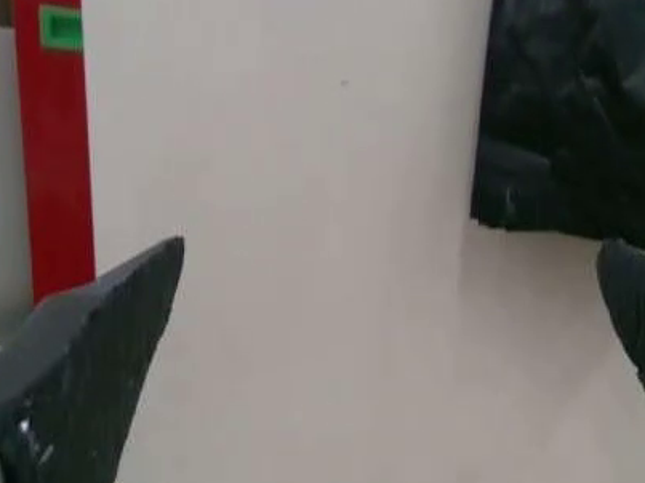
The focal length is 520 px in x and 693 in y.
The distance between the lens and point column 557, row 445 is 604 millimetres.
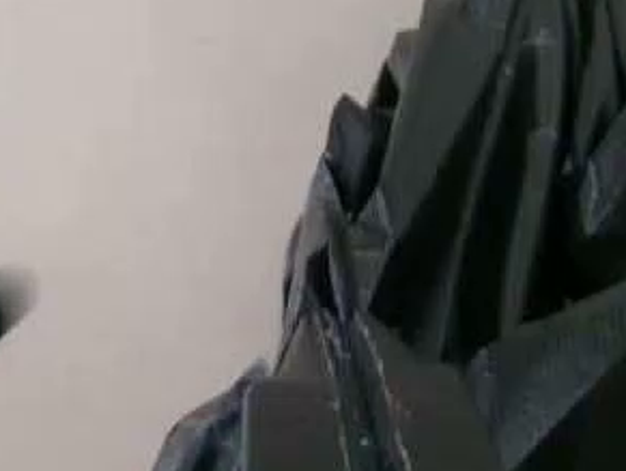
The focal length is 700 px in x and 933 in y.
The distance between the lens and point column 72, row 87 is 478 millimetres.
